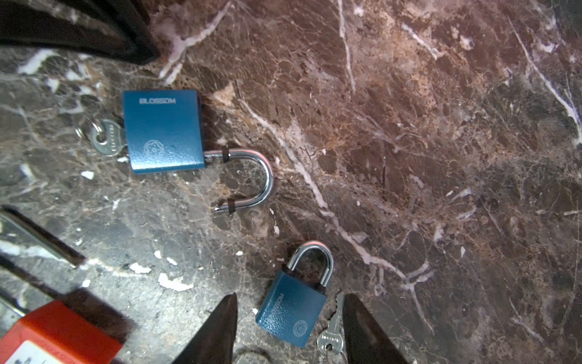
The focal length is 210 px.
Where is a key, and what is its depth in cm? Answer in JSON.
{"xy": [108, 139], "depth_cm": 12.4}
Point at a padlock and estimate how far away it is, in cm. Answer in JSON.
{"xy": [289, 311], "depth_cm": 13.2}
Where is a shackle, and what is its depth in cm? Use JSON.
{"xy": [314, 244], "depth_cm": 14.2}
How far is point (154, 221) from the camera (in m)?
0.13
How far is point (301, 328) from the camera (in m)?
0.13
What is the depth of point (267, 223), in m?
0.14
